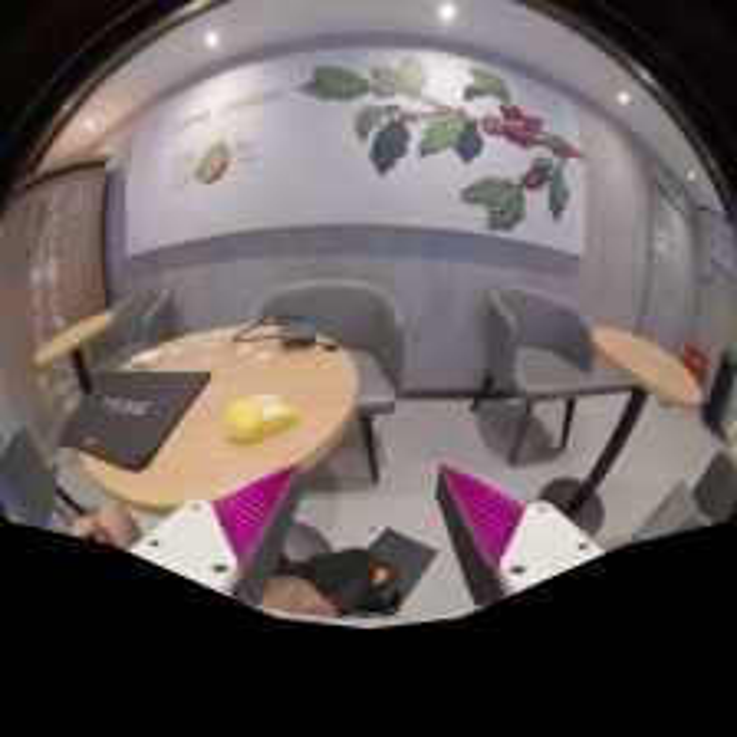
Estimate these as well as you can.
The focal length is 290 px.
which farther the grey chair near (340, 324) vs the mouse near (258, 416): the grey chair
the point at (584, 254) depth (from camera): 132.6 centimeters
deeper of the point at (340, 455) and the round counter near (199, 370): the point at (340, 455)
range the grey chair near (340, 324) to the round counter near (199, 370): 91.4 centimeters
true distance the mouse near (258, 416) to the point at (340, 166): 134.2 centimeters
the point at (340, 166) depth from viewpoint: 116.0 centimeters
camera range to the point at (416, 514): 109.4 centimeters
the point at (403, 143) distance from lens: 108.8 centimeters
